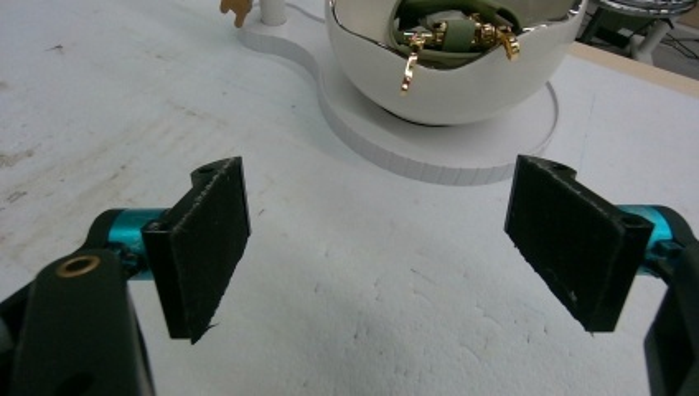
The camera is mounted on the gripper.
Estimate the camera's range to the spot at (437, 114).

7.4 inches from the camera.

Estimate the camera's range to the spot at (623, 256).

2.8 inches from the camera.

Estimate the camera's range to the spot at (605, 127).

10.2 inches from the camera.

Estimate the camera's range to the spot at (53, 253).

6.5 inches from the camera.

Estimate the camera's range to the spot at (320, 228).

7.2 inches from the camera.

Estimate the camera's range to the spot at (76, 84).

9.5 inches from the camera.

